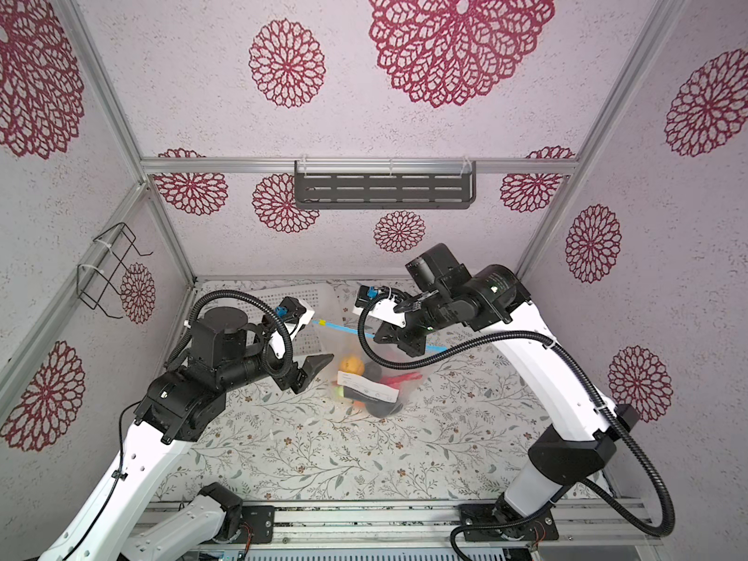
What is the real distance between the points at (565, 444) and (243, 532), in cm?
64.7
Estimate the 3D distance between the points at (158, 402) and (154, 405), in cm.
0.6
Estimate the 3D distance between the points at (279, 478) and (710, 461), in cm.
85.1
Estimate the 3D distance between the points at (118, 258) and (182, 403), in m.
0.566
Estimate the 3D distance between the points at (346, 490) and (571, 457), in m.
0.512
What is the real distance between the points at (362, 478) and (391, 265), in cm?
72.6
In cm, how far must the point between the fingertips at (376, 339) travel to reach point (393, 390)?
13.8
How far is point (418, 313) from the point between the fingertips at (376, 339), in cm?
13.9
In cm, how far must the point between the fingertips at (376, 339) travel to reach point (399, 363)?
19.7
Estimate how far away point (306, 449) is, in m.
0.859
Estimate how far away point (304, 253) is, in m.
1.202
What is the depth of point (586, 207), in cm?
95.4
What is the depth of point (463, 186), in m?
0.954
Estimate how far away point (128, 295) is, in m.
0.925
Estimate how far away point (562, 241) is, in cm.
106.2
